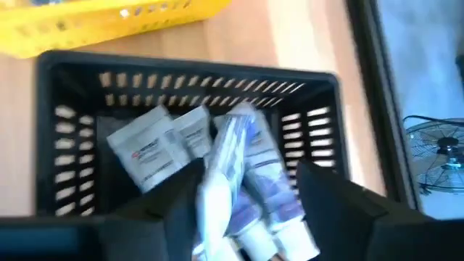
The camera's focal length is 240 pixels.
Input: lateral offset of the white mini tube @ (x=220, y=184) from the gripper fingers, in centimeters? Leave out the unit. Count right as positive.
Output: -1.4
